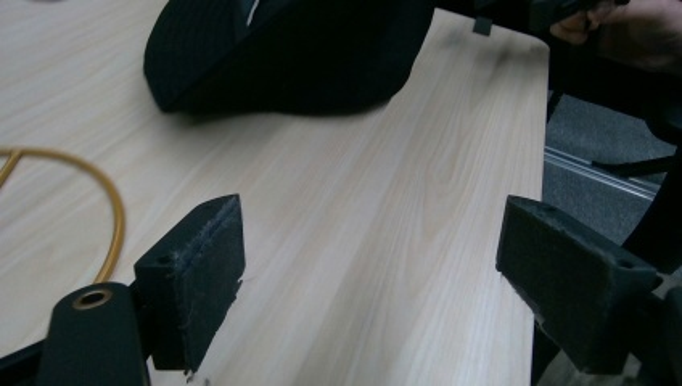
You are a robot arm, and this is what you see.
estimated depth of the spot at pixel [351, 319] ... 185 mm
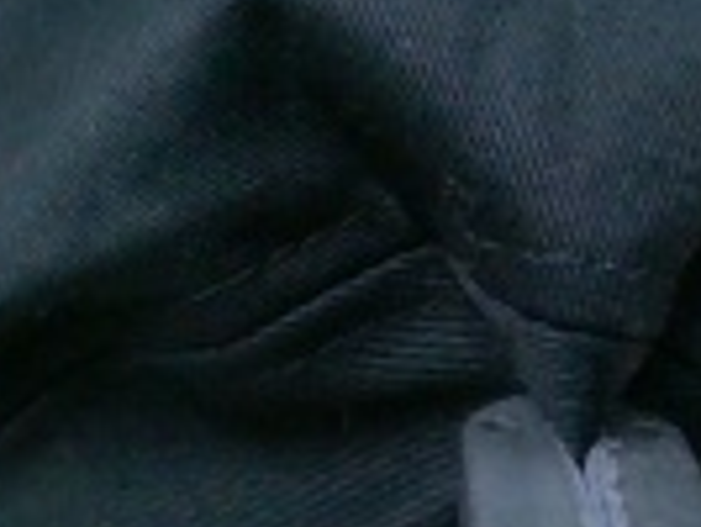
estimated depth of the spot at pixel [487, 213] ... 90 mm
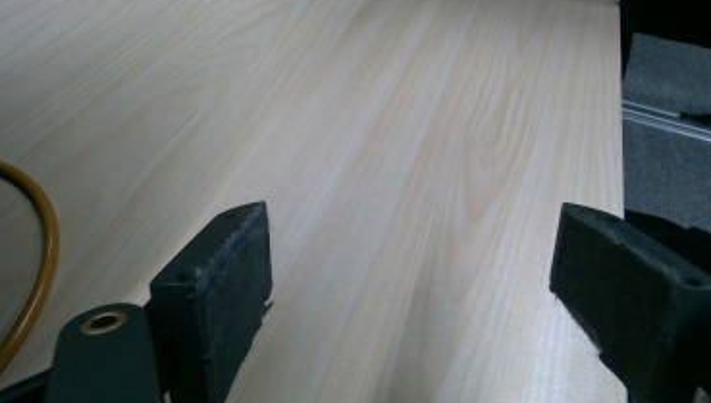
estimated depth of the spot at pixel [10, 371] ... 155 mm
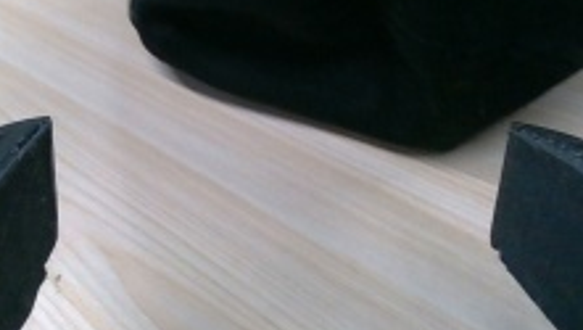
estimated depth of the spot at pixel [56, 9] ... 266 mm
